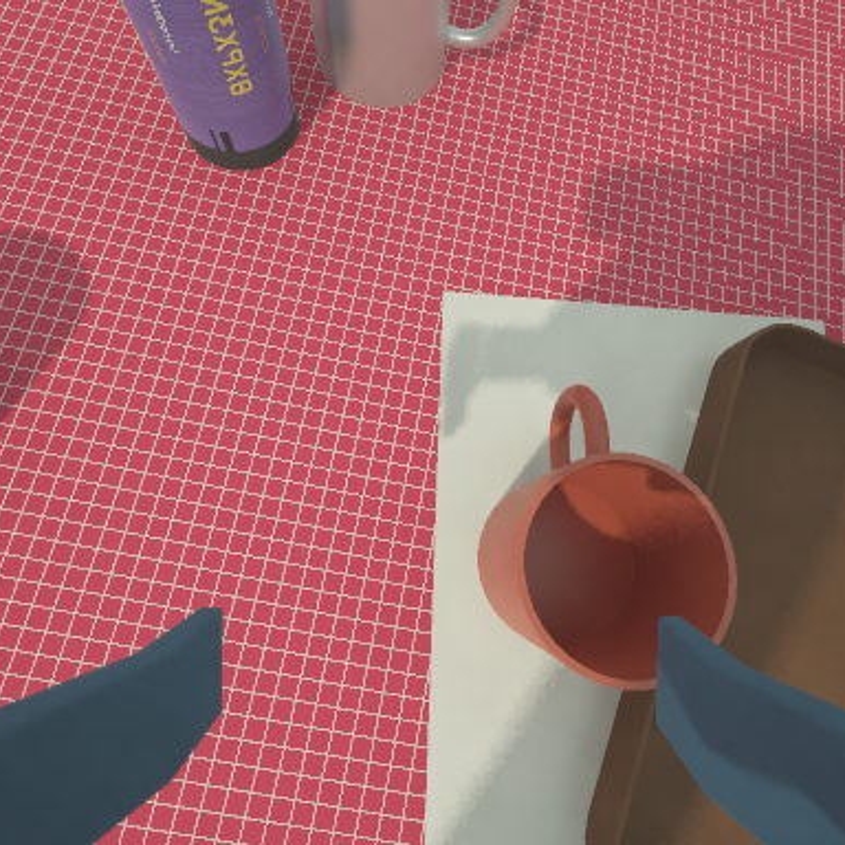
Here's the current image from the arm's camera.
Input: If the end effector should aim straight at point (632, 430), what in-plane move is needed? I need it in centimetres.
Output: right by 10.5; up by 4.2
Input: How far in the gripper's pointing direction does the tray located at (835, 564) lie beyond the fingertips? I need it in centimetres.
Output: 16.2
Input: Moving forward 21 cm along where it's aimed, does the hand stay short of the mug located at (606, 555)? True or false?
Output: False
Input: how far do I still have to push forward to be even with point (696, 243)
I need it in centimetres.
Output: 21.4
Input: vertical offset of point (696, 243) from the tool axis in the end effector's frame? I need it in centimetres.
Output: up by 15.6
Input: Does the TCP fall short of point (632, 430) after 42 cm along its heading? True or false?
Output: False
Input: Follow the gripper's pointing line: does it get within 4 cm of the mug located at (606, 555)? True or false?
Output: False
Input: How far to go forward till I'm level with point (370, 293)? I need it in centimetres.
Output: 18.1
